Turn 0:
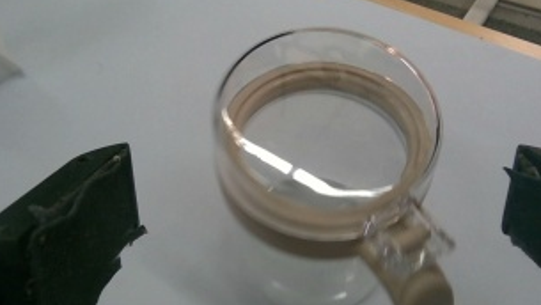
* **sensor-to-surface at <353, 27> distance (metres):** 0.319
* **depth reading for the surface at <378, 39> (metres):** 0.308
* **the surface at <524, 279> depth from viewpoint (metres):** 0.194
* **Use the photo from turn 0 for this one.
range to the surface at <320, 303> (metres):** 0.193
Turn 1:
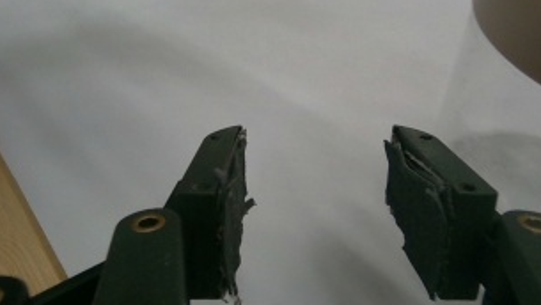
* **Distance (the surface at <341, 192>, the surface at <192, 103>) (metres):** 0.087
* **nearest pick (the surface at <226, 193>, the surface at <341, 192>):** surface at <226, 193>
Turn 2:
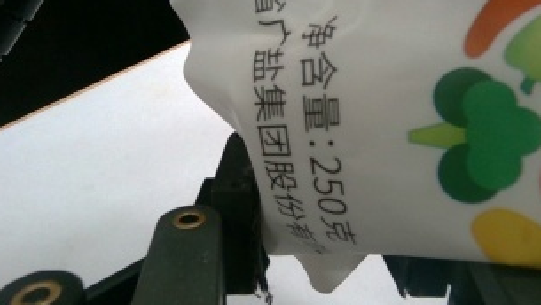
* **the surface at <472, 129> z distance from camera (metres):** 0.057
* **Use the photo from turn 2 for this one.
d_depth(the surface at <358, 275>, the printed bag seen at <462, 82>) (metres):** 0.151
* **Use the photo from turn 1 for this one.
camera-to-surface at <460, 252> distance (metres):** 0.072
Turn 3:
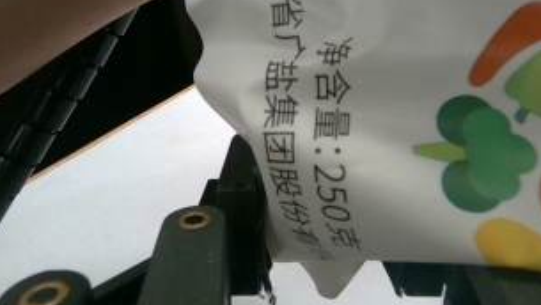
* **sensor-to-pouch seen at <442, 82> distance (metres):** 0.061
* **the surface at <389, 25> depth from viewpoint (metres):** 0.062
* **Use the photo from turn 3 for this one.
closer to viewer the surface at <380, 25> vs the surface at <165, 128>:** surface at <380, 25>
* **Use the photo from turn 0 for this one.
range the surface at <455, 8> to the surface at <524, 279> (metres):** 1.452
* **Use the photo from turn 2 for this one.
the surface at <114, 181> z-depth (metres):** 0.293
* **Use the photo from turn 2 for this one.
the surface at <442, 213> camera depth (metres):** 0.063
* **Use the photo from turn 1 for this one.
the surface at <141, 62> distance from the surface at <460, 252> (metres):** 0.195
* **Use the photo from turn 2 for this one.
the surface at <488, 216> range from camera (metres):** 0.061
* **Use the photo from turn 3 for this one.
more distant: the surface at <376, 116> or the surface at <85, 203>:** surface at <85, 203>
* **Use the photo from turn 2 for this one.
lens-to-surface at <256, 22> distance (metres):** 0.071
